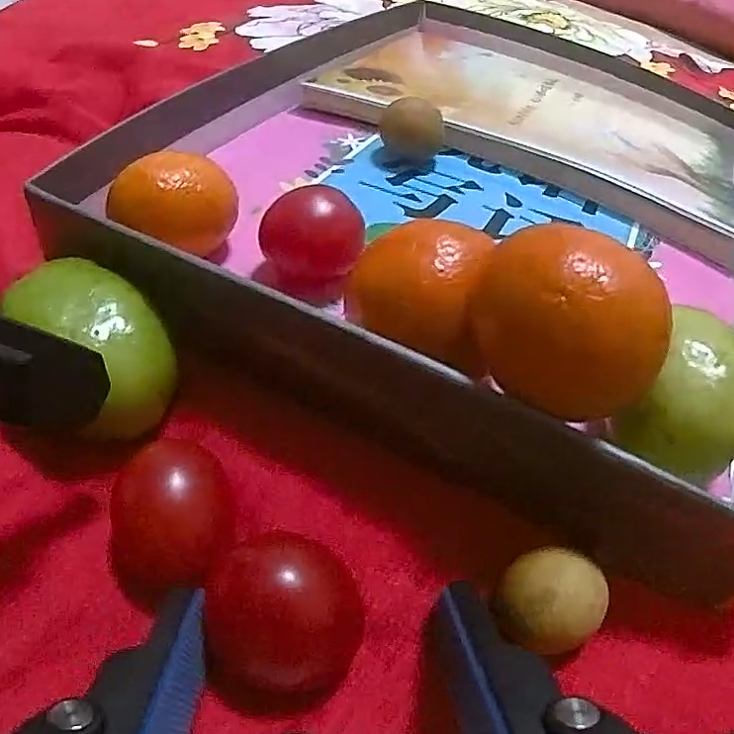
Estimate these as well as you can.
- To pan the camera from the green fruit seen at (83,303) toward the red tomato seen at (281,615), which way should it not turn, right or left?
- Left
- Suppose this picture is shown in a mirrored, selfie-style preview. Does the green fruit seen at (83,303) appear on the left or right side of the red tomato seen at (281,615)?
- Right
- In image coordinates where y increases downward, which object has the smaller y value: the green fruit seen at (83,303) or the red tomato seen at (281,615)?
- The green fruit
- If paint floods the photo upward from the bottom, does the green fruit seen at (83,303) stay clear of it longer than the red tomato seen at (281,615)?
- Yes
